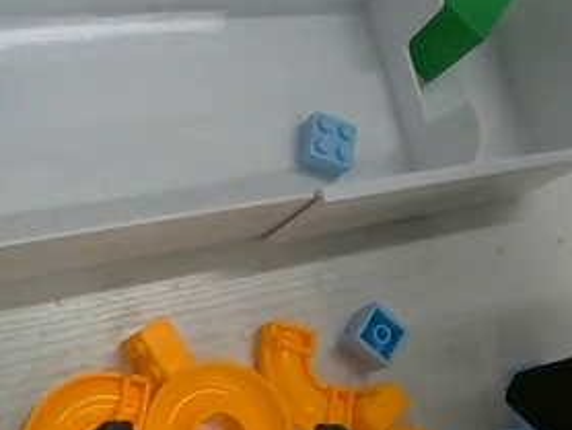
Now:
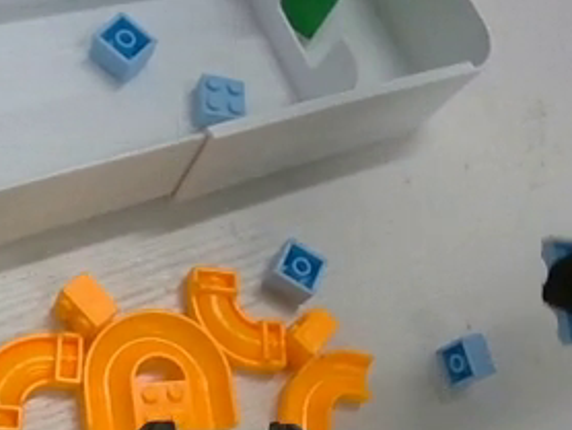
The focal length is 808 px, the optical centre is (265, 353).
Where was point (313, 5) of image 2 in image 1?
[442, 51]
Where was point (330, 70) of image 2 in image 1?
[448, 127]
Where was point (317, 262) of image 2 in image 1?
[398, 331]
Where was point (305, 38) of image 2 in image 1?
[425, 81]
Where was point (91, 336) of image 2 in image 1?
[159, 383]
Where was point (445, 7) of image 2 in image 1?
out of view
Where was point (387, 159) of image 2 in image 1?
[484, 224]
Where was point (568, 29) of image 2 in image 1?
out of view
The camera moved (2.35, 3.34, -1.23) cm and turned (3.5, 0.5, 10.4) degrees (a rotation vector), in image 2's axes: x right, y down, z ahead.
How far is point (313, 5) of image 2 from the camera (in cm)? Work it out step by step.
In image 1: (442, 51)
Lens distortion: small
Without the rotation = (442, 51) rotated by (-3.5, -0.5, -10.4) degrees = (379, 81)
Shift in y = 81 - 5 = 76 px
Pixels from centre = 81 - 353 = -272 px
Depth = (focal length * move down - pixels from centre * move ahead) / shift = (808 * 3.34 - (-272) * (-1.23)) / 76 = (2698.72 - 334.56) / 76 = 2364.16 / 76 = 31.1 cm
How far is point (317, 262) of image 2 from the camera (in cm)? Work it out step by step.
In image 1: (398, 331)
Lens distortion: small
Without the rotation = (398, 331) rotated by (-3.5, -0.5, -10.4) degrees = (389, 357)
Shift in y = 357 - 262 = 95 px
Pixels from centre = 357 - 353 = 4 px
Depth = (focal length * move down - pixels from centre * move ahead) / shift = (808 * 3.34 - 4 * (-1.23)) / 95 = (2698.72 - (-4.92)) / 95 = 2703.64 / 95 = 28.5 cm
